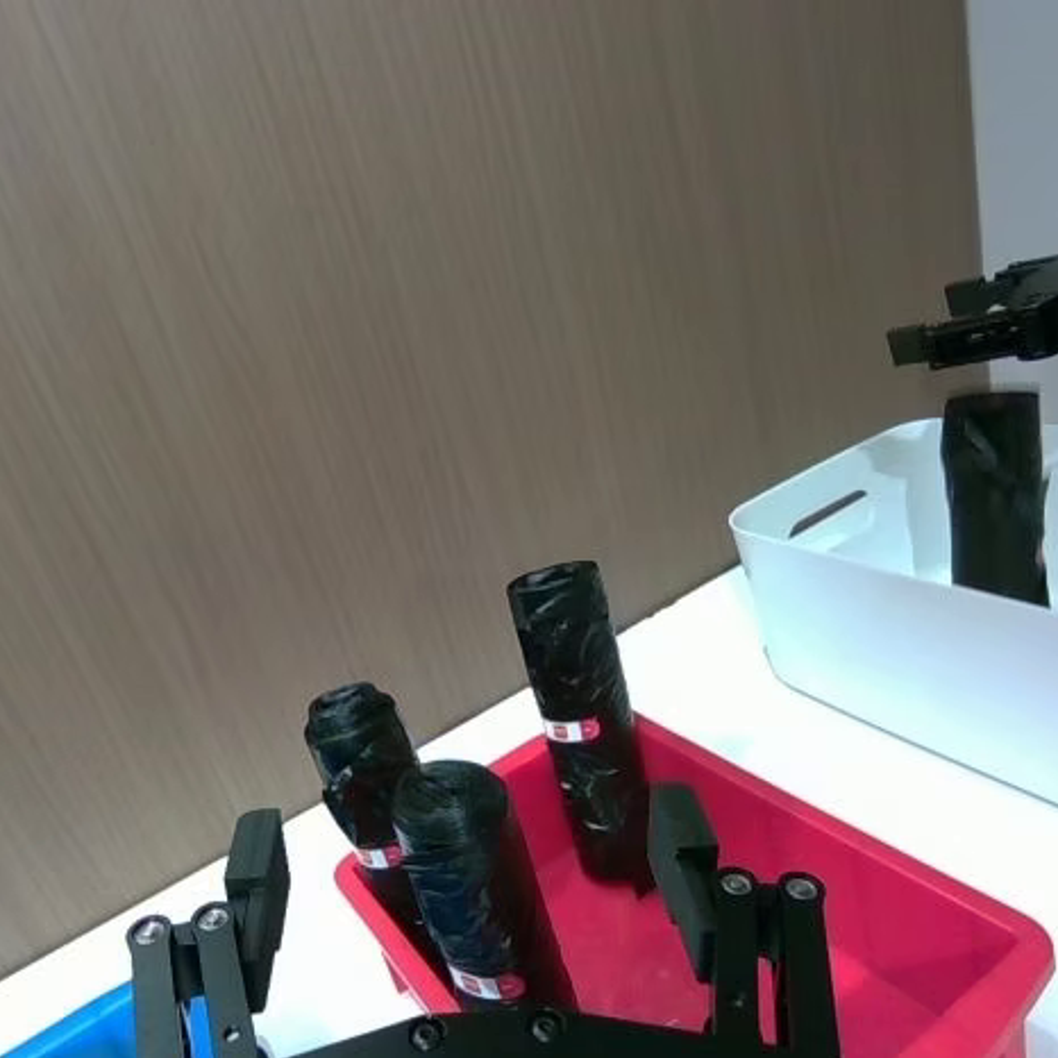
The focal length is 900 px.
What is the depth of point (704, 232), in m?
0.665
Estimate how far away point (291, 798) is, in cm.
60.1
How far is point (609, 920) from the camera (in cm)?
44.3
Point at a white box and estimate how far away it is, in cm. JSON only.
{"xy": [1029, 693], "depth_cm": 40.3}
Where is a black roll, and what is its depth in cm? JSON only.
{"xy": [459, 834], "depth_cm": 28.8}
